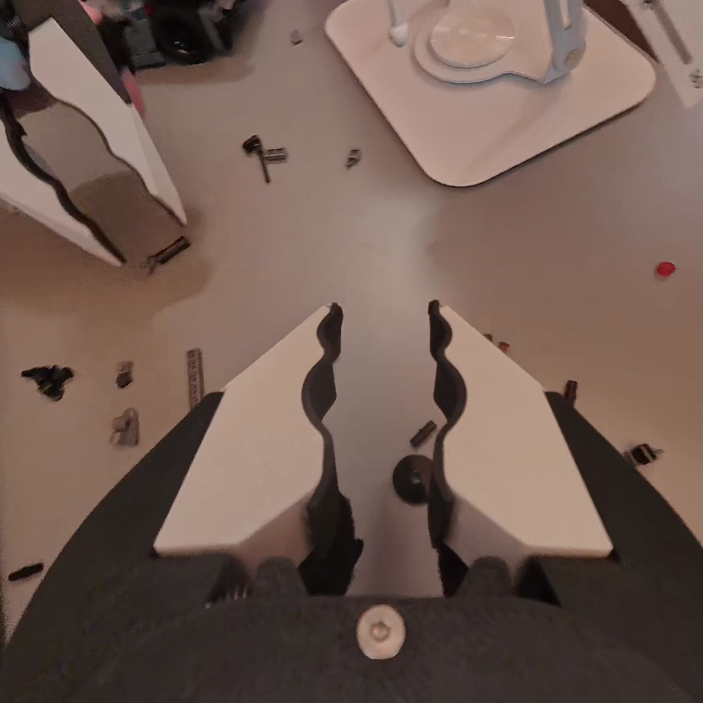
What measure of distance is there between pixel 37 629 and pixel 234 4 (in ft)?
1.397

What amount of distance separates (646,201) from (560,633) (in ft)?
0.879

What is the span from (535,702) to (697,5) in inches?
6.44

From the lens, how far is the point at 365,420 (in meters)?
0.227

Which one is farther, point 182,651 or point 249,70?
point 249,70

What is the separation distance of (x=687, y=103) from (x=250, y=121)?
0.299m

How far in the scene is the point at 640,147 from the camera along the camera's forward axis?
0.794 ft

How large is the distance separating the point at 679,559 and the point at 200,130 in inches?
15.24

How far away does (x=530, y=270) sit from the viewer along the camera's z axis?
0.765 ft

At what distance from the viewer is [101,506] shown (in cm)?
7.2

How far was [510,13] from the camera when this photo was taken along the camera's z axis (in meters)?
0.299

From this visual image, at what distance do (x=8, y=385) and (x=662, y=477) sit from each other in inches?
15.27

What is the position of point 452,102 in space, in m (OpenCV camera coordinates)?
(0.075, -0.178, 0.285)

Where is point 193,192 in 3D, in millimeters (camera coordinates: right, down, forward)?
(-114, -120, 317)

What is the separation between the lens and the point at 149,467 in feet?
0.258

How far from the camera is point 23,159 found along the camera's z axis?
0.222 metres

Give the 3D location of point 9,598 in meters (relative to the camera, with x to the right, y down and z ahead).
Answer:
(-0.180, 0.132, 0.241)

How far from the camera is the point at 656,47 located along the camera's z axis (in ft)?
0.370

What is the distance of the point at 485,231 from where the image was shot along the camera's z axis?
24.9 cm
